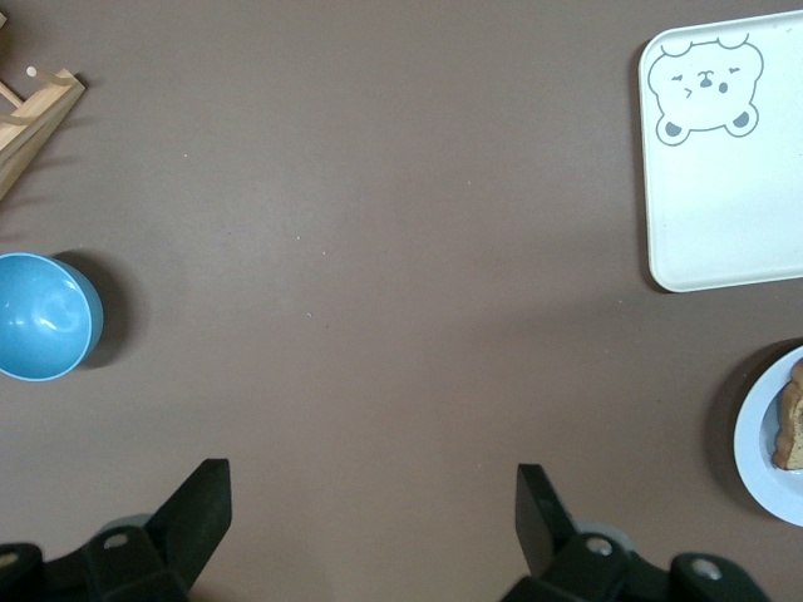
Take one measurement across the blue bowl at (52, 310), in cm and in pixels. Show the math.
Physical size ≈ 12.9 cm
Edges: (51, 258), (51, 379)
Apparent size = 379 − 258 = 121 px
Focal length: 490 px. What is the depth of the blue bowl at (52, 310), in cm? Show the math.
Depth = focal length × physical size / apparent size = 490 × 12.9 / 121 = 52.2 cm
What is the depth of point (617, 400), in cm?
55.2
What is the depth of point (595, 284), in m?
0.533
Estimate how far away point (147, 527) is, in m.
0.115
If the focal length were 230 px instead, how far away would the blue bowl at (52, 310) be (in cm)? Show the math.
Depth = focal length × physical size / apparent size = 230 × 12.9 / 121 = 24.5 cm
